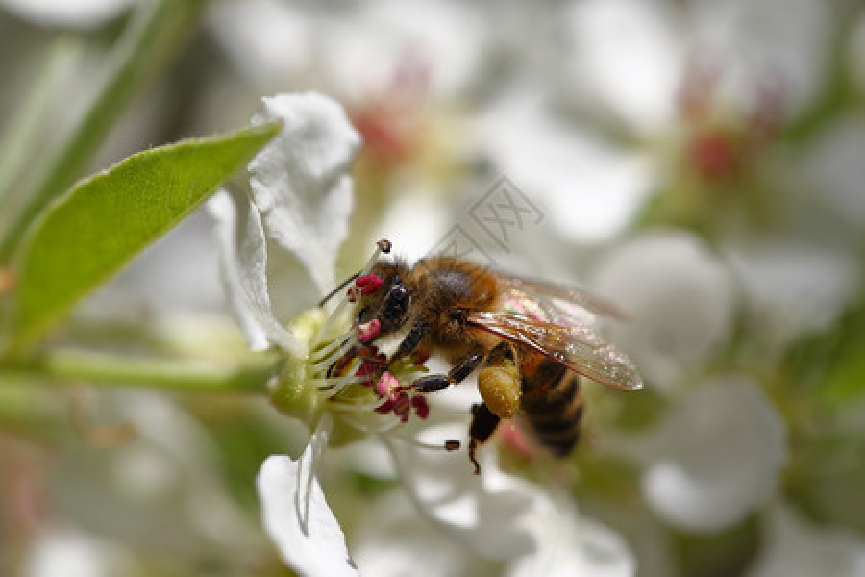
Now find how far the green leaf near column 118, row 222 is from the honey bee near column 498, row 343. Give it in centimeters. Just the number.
2.0
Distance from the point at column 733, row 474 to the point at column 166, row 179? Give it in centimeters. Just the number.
3.7
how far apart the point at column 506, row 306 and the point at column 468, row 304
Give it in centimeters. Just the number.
0.2
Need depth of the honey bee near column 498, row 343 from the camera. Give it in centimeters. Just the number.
9.6
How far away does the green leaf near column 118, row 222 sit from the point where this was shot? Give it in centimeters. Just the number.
9.1
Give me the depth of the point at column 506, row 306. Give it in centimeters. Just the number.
9.7
